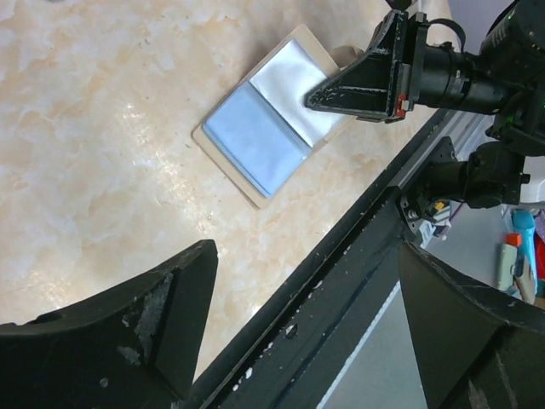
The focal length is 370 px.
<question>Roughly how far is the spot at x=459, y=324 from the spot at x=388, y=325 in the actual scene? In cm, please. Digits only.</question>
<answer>48.2</answer>
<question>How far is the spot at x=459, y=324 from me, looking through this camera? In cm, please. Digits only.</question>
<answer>8.5</answer>
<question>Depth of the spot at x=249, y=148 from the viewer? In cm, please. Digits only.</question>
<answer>35.9</answer>
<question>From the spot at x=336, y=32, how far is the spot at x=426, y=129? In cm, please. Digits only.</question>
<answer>24.3</answer>
